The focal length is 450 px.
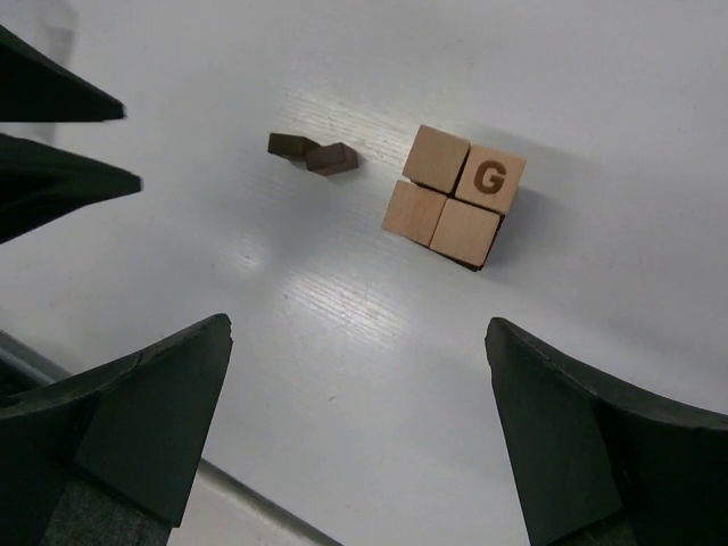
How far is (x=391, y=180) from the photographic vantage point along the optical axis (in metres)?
0.331

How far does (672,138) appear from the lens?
0.278 meters

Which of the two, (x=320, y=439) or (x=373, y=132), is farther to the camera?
(x=320, y=439)

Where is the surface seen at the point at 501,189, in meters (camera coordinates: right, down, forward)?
(0.069, -0.044, 0.240)

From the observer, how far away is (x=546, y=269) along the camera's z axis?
0.998 ft

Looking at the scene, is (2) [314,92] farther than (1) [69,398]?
Yes

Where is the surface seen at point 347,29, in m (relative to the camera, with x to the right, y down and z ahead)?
(-0.019, -0.181, 0.333)

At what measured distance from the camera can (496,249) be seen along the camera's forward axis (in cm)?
31.3

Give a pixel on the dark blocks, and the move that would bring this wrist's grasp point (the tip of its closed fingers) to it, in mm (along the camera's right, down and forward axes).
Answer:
[314, 155], offset (-36, -100, 165)

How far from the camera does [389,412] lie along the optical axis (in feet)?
1.123

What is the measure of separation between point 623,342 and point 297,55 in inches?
12.41

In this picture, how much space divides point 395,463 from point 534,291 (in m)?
0.168

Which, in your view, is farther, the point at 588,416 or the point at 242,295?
the point at 242,295

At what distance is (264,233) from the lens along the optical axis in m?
0.363

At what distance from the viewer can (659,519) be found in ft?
0.205

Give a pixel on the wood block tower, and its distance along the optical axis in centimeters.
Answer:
(455, 204), 24.6 centimeters

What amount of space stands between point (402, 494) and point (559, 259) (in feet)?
0.695

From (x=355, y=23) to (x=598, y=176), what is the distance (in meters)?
0.206

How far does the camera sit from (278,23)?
0.348 metres
